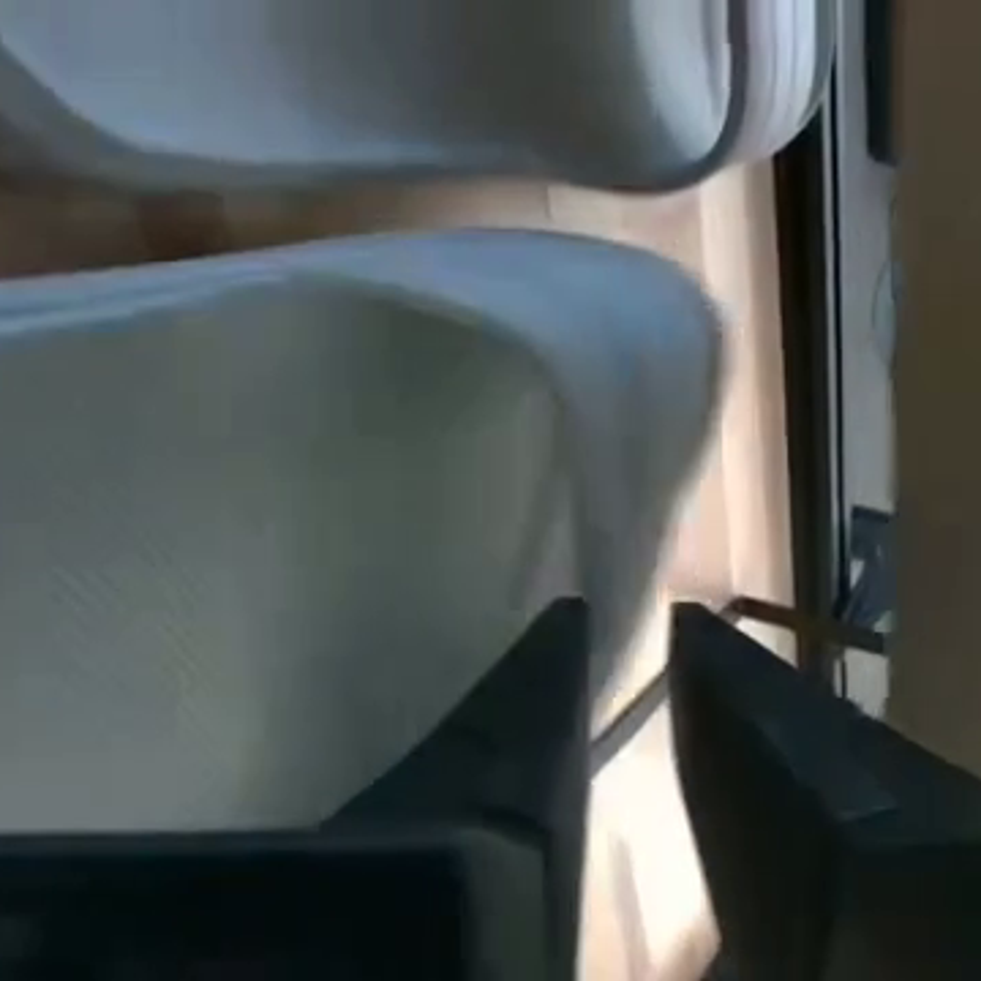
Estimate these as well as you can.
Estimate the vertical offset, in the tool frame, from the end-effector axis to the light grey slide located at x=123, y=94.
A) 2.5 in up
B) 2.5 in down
A
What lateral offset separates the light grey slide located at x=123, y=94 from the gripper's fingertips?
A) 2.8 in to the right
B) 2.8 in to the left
B
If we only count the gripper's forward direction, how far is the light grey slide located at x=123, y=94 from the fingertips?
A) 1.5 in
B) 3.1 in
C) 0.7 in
A
